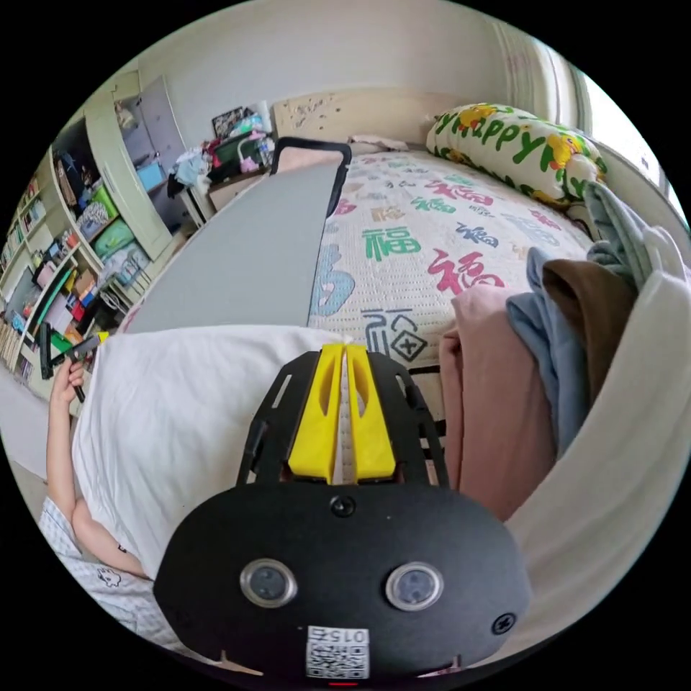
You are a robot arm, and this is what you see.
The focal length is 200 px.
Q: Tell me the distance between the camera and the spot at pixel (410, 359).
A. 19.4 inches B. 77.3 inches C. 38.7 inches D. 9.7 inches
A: D
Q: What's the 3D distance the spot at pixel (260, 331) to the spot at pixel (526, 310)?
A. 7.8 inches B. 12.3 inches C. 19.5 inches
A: B
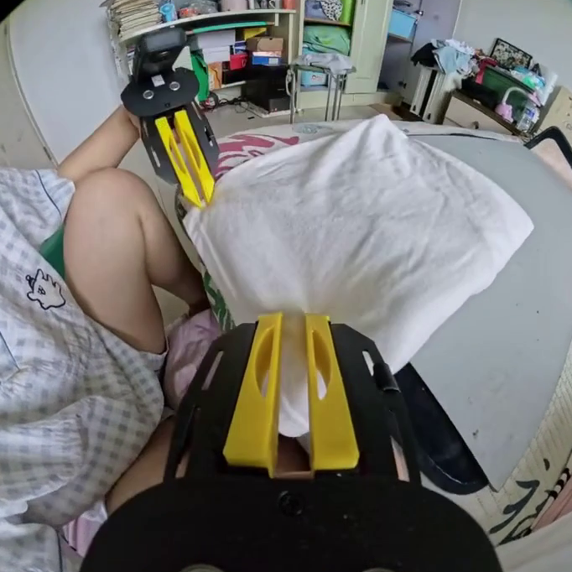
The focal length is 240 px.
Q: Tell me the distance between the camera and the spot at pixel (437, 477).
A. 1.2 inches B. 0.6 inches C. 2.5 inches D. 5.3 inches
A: D
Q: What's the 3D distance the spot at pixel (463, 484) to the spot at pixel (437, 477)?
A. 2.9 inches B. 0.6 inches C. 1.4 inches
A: C
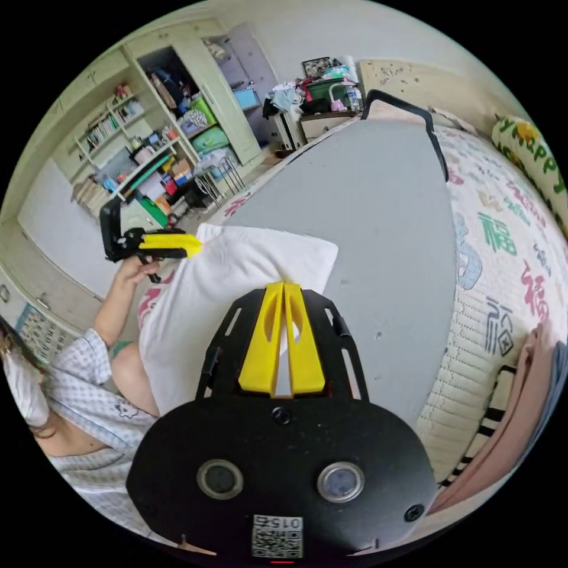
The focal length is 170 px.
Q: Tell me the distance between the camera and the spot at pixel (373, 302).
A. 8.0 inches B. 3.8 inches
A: A
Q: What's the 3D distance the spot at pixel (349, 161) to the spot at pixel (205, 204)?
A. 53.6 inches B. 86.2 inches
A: B
